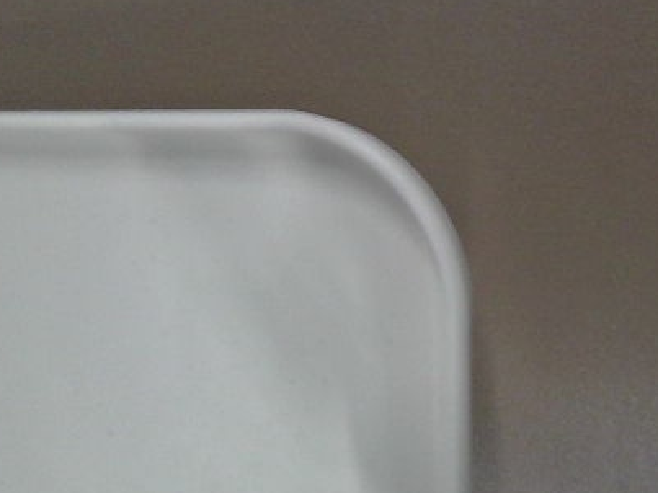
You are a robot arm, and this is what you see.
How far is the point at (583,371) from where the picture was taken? 21.5 centimeters
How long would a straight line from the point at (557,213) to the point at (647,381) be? 5.6 centimeters
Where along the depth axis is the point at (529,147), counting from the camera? 20.4 centimeters
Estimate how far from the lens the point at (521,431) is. 22.6 centimeters
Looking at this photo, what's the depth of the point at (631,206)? 20.0 centimeters
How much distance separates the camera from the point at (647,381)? 21.0 centimeters
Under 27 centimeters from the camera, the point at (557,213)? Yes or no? yes
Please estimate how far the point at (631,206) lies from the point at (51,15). 18.1 centimeters
